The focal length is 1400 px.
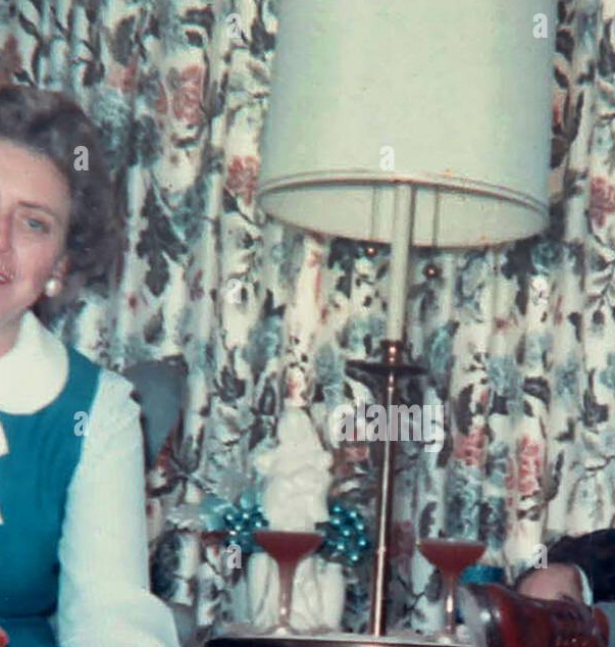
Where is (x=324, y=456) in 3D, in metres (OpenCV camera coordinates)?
(0.03, 0.20, 2.14)

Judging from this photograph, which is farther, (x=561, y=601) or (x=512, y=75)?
(x=512, y=75)

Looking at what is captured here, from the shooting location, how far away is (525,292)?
2.55 meters

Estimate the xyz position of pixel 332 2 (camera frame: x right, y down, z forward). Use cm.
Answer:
(4, -45, 203)

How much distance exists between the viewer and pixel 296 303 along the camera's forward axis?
257 cm

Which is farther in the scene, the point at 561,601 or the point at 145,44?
the point at 145,44

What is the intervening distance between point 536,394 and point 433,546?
2.01ft

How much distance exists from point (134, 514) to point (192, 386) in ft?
3.01

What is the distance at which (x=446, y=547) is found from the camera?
1.97 m

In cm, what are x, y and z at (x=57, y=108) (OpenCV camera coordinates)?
(-30, -26, 175)

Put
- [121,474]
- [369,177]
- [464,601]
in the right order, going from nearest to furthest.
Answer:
[464,601], [121,474], [369,177]

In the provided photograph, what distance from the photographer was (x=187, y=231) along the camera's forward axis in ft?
8.41

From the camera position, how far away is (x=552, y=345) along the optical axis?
2535mm

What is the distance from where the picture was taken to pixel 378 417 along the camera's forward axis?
231 centimetres

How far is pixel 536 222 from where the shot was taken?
2150mm

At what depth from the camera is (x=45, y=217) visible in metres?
1.71

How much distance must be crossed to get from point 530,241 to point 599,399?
321 millimetres

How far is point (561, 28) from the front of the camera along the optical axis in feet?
8.69

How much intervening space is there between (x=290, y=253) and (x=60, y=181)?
889 millimetres

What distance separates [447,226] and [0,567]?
103 cm

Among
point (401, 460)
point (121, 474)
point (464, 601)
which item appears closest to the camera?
point (464, 601)

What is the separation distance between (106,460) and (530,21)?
91 centimetres
